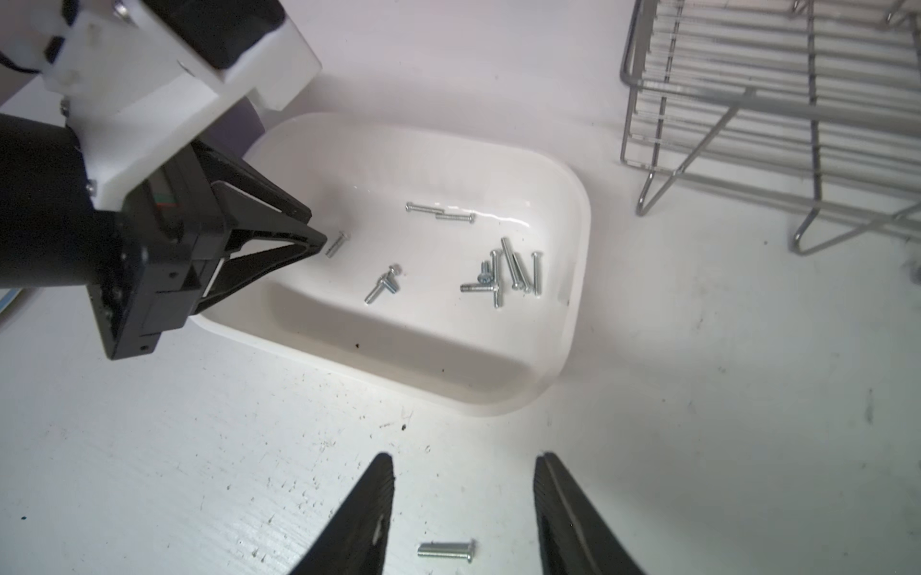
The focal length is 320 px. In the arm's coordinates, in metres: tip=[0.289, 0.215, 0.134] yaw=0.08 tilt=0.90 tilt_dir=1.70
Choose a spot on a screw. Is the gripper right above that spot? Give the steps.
Screw: pixel (410, 206)
Going straight down, the gripper lands at: (474, 456)
Offset right in the picture: about -0.054 m
Offset up in the picture: about 0.181 m
Picture right, in the arm's axes = (cos(yaw), sin(yaw)) = (cos(0.08), sin(0.08)) = (0.997, 0.080)
Picture up, in the arm's axes = (-sin(yaw), cos(yaw)) = (-0.080, 0.997)
Move = offset right * picture right + offset up * picture up = -0.054 * (0.997, 0.080) + 0.181 * (-0.080, 0.997) = (-0.068, 0.176) m
Goal = tip + move = (0.289, 0.215) + (-0.068, 0.176) = (0.221, 0.391) m
Length of the move = sqrt((-0.068)^2 + 0.176^2) = 0.189 m
Lined up (within 0.02 m)? 0.189 >= 0.02, so no
